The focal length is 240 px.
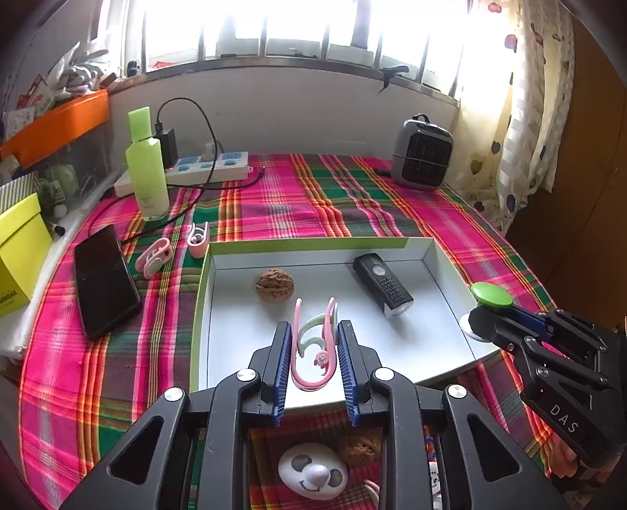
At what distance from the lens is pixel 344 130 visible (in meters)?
0.533

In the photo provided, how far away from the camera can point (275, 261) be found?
0.232 m

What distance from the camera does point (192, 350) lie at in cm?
13.4

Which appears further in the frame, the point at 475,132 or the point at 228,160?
the point at 475,132

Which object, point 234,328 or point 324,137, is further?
point 324,137

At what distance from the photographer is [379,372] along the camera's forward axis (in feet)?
0.251

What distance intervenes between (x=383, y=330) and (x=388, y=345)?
1.5cm

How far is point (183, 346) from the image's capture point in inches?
6.59

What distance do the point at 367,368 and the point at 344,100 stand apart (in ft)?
1.936

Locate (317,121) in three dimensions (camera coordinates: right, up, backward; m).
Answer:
(0.010, 0.347, -0.504)

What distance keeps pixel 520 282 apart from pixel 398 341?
0.264 meters

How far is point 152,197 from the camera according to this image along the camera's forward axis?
0.829ft

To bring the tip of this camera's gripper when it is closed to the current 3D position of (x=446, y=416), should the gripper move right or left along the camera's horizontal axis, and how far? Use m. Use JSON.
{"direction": "right", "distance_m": 0.041}

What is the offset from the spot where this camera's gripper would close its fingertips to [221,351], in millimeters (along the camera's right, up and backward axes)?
(-71, -31, -39)

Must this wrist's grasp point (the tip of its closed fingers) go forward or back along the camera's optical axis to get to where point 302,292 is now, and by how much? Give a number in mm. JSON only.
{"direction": "forward", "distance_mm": 90}

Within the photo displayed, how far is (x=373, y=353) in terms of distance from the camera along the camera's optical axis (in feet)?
0.296

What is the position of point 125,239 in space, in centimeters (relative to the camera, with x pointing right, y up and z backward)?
(-24.3, 3.4, -24.2)

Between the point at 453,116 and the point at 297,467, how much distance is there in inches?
33.51

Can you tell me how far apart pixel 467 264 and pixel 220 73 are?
1.920 feet

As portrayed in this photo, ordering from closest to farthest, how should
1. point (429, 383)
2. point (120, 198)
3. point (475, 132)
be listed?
point (429, 383) < point (120, 198) < point (475, 132)

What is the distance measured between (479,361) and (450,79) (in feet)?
2.514

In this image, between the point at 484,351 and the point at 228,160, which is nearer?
the point at 484,351

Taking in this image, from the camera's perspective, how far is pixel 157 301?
19.3 centimetres

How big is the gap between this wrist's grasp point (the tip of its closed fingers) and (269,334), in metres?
0.069

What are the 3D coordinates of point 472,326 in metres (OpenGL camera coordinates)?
(0.104, -0.039, -0.129)

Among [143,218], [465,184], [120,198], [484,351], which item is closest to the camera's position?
[484,351]

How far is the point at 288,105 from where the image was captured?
46.1 centimetres
